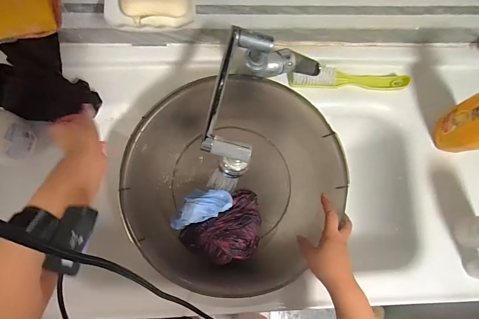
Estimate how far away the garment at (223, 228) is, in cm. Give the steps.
Edge pixels: (183, 244), (256, 195)
True span across the view ≈ 17.4 cm
Span in the image = √((256 − 183)² + (244 − 195)²) = 88 px
Focal length ≈ 310 px
Distance from the camera = focal length × true span / span in the image = 310 × 17.4 / 88 = 61.3 cm
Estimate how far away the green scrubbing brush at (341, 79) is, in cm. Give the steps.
Edge pixels: (286, 76), (410, 80)
True span across the view ≈ 24.5 cm
Span in the image = √((410 − 286)² + (80 − 76)²) = 124 px
Distance from the camera = focal length × true span / span in the image = 310 × 24.5 / 124 = 61.2 cm
